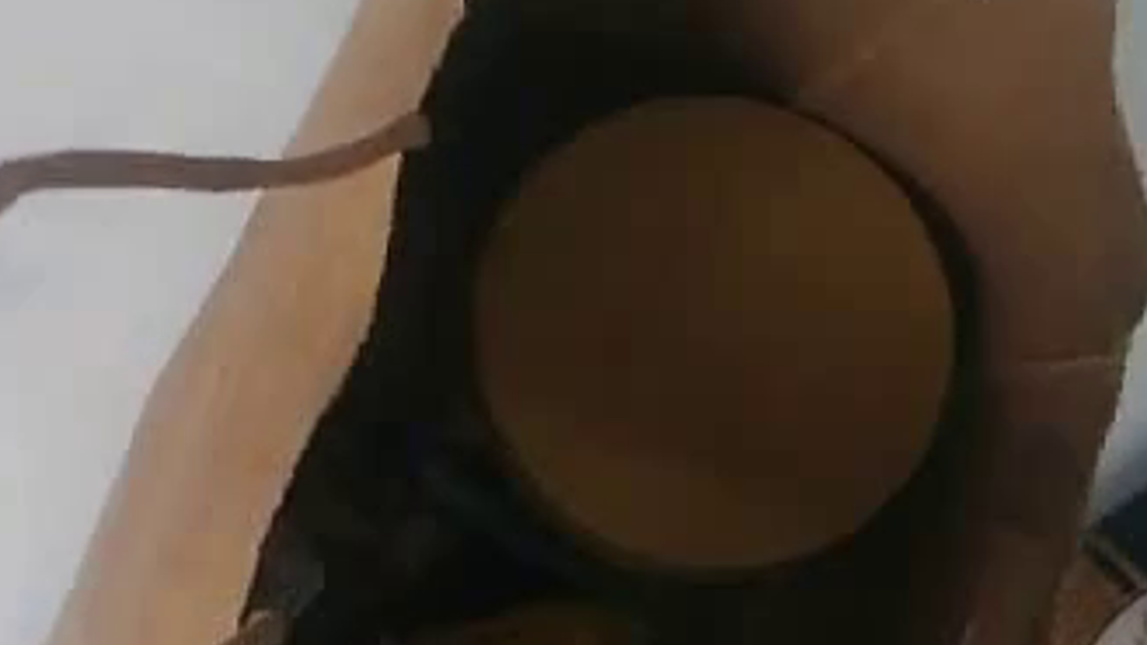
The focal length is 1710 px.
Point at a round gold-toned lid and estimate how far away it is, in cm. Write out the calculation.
Pixel: (712, 332)
Opposite edges: (475, 334), (953, 334)
Apparent size = 953 - 475 = 478 px
Actual size ~ 9.0 cm
Distance = focal length * actual size / apparent size = 1710 * 9.0 / 478 = 32.2 cm
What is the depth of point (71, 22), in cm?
55.8
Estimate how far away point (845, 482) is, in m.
0.319
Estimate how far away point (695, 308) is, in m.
0.331
